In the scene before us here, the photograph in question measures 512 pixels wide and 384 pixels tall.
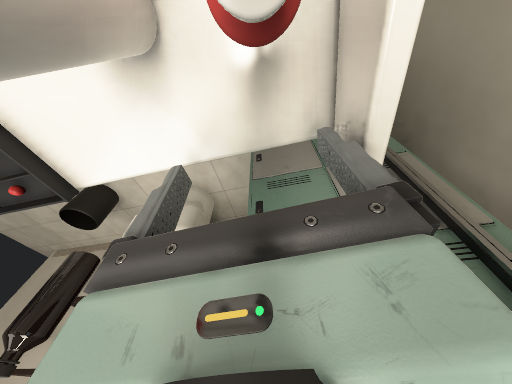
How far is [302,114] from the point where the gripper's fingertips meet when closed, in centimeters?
6.1

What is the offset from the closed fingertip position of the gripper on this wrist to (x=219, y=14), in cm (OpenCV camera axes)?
(-0.6, -2.8, -9.2)

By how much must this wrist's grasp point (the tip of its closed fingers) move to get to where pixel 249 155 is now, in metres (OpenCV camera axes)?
(-0.037, -0.209, 1.026)

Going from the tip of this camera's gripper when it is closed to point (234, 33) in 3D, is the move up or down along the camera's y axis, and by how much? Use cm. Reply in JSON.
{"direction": "up", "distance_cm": 2.5}

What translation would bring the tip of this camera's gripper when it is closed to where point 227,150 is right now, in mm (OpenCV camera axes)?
(-23, -13, 32)

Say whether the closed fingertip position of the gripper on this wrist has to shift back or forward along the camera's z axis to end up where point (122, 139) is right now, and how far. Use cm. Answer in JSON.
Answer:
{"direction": "forward", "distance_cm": 2.5}

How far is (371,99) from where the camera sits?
9.7 centimetres

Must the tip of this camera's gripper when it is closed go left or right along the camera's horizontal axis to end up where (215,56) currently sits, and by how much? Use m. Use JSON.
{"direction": "left", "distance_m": 0.024}

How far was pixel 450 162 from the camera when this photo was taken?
0.601 metres

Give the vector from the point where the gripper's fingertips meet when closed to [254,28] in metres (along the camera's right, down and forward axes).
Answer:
(0.005, -0.024, -0.092)

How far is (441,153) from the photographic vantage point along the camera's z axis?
628 mm

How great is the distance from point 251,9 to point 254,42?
0.029m

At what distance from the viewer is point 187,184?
0.153 meters

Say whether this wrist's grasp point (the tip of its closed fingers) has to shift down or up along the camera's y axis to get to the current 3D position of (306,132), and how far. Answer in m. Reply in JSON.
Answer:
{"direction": "up", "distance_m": 0.027}

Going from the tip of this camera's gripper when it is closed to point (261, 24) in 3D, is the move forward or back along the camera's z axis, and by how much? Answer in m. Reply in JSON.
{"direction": "back", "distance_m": 0.093}

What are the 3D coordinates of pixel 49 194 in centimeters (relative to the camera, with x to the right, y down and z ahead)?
(-24.8, 0.3, 21.8)

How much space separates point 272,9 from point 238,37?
3.0 centimetres

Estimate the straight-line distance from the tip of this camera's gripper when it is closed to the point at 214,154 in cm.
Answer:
5.2

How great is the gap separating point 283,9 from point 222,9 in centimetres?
1.9

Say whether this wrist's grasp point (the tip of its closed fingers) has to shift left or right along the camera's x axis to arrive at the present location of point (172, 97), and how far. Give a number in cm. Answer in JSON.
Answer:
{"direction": "left", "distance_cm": 6.4}
